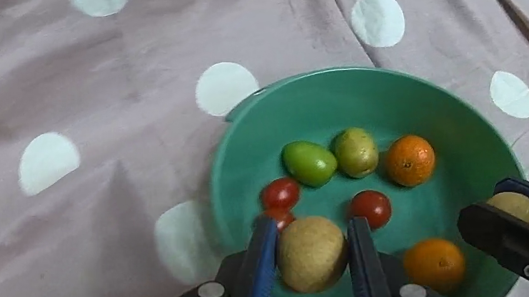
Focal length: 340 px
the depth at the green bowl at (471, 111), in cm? 24.4 cm.
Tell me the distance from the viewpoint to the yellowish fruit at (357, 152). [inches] 10.8 in.
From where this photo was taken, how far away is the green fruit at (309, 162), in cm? 26.7 cm.
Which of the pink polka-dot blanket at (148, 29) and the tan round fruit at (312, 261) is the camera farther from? The pink polka-dot blanket.
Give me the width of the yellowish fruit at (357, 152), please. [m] 0.035 m.
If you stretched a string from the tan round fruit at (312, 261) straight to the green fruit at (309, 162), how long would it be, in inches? 6.5 in.
